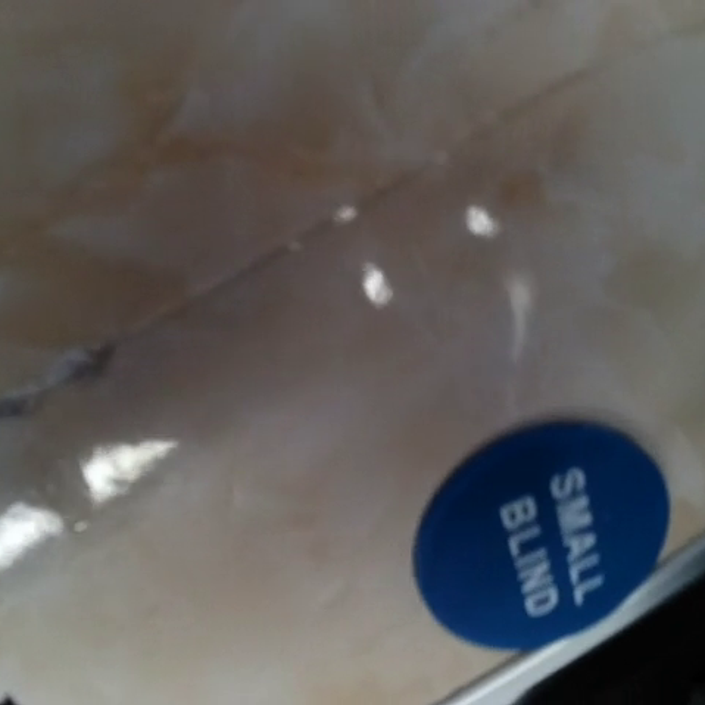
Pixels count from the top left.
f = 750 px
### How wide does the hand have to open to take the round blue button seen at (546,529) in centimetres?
5.0 centimetres

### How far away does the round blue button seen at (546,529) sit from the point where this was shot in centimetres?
13.3 centimetres

